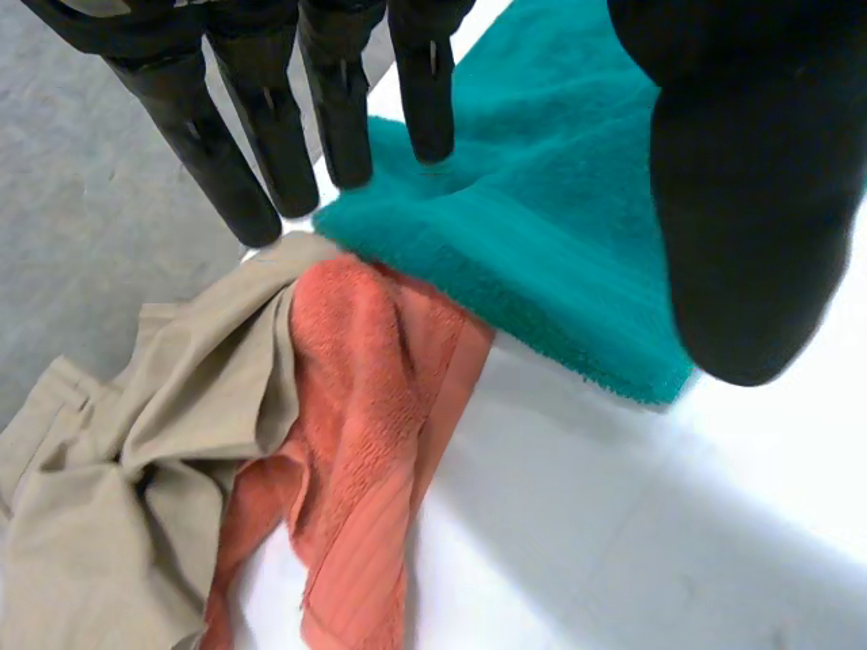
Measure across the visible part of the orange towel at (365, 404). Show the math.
Real span ≈ 17.7 cm
Endpoints: (304, 610), (403, 277)
Span in pixels = √((403 − 304)² + (610 − 277)²) = 347 px
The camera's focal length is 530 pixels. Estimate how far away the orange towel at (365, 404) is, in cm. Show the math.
Depth = focal length × real span / span in pixels = 530 × 17.7 / 347 = 27.0 cm
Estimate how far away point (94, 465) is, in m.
0.283
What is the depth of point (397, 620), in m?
0.203
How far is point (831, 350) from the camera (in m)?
0.197
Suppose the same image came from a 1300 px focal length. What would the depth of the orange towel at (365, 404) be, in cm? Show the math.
Depth = focal length × real span / span in pixels = 1300 × 17.7 / 347 = 66.3 cm
